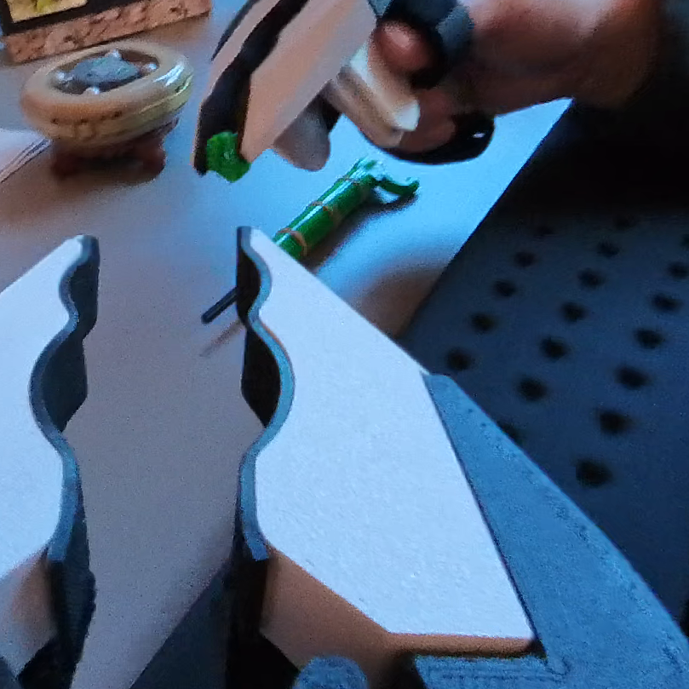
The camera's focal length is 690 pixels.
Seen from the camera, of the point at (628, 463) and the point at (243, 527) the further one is the point at (628, 463).
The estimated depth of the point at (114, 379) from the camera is 26.7 centimetres.
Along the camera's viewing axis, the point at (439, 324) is 26.4 centimetres out.
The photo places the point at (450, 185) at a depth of 37.6 centimetres.
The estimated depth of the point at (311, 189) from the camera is 37.5 centimetres.
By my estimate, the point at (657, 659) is 7.2 centimetres from the camera.
